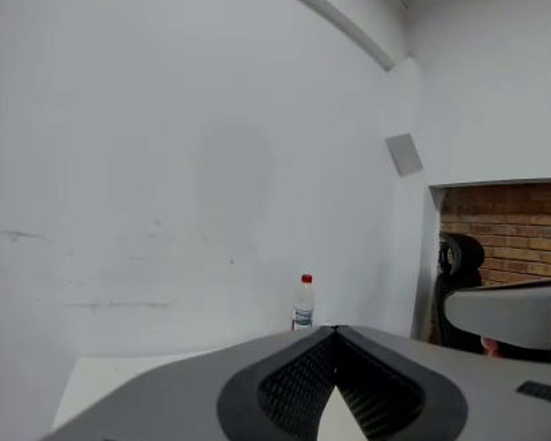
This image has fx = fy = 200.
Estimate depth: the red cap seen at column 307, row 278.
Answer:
around 60.4 cm
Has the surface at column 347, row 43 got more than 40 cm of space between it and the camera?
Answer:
yep
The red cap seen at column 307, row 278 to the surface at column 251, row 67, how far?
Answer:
around 71.2 cm
